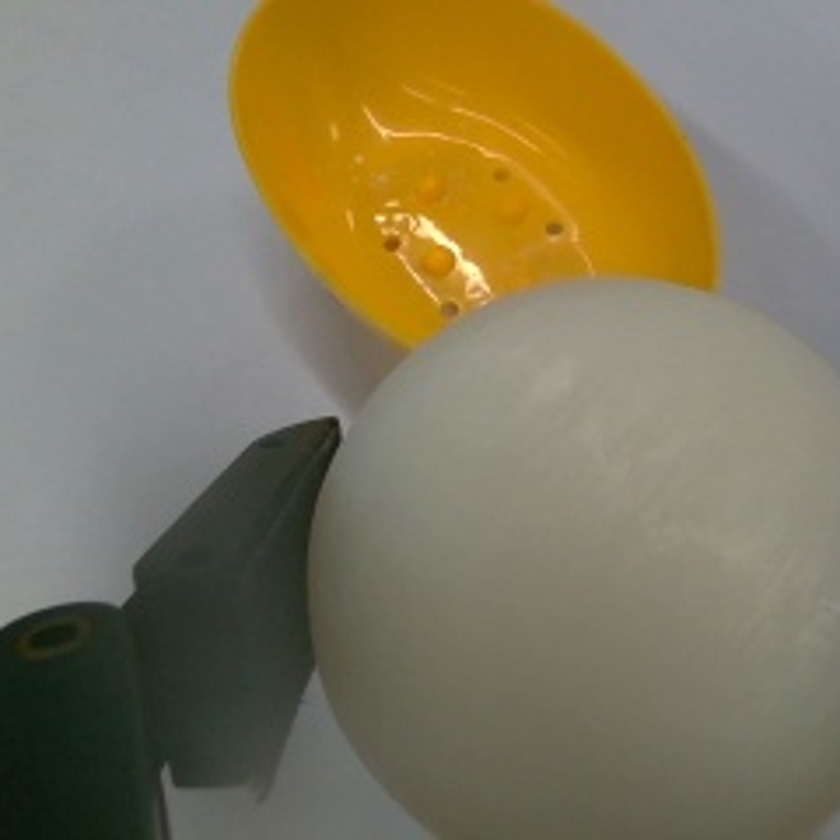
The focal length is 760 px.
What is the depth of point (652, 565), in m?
0.066
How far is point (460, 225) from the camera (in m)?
0.178
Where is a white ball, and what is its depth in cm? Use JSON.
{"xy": [614, 561], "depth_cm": 6.6}
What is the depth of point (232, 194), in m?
0.221
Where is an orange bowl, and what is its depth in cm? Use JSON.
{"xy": [467, 159], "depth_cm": 18.2}
